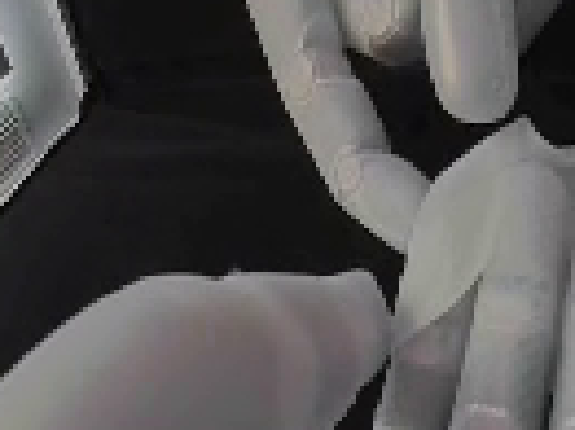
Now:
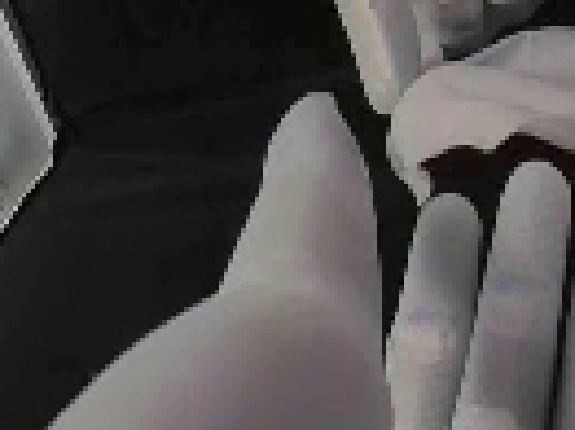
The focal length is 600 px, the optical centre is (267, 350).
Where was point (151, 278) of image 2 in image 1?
[173, 245]
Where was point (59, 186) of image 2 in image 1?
[85, 140]
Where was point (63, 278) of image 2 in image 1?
[84, 234]
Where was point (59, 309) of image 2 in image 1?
[77, 264]
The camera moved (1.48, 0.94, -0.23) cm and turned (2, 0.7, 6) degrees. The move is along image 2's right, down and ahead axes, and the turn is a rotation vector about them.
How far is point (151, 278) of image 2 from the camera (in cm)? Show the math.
Same point in image 1: (173, 245)
Lens distortion: too large to triangulate
Estimated depth ≈ 110.0 cm
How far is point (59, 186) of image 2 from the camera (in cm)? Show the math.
Same point in image 1: (85, 140)
Lens distortion: too large to triangulate
Estimated depth ≈ 148.2 cm
